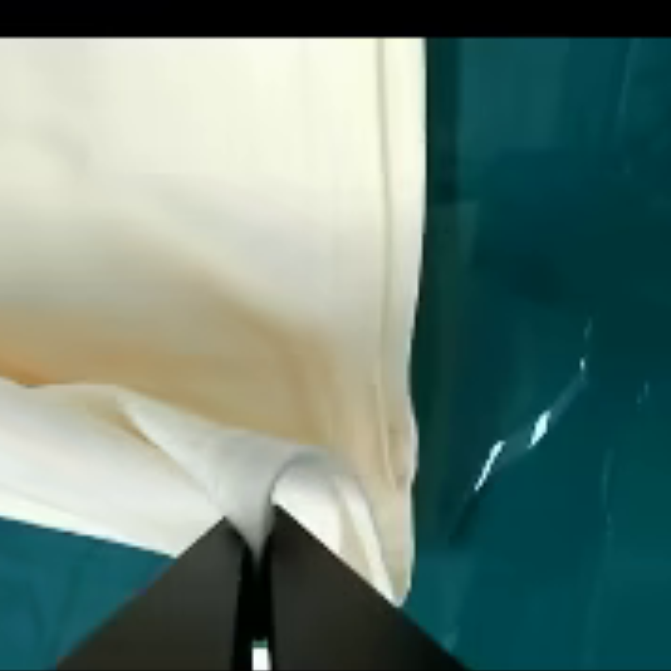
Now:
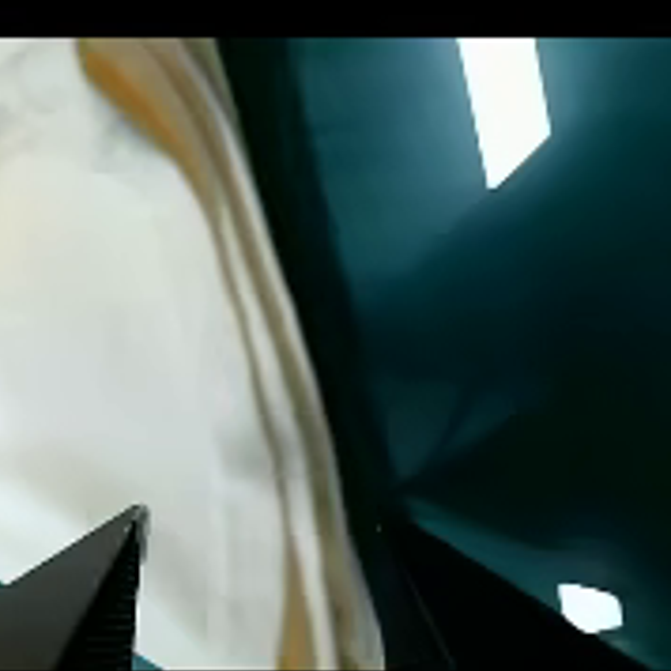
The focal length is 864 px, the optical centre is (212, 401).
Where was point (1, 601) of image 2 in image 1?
on the gripper
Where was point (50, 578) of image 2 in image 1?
on the gripper
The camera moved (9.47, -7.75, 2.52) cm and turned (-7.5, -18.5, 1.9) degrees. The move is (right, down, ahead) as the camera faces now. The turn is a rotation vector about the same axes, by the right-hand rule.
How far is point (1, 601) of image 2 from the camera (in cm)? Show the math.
In image 1: it moves with the camera, so can't triangulate
Depth ≈ 12.2 cm
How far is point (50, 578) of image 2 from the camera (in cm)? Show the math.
In image 1: it moves with the camera, so can't triangulate
Depth ≈ 13.0 cm
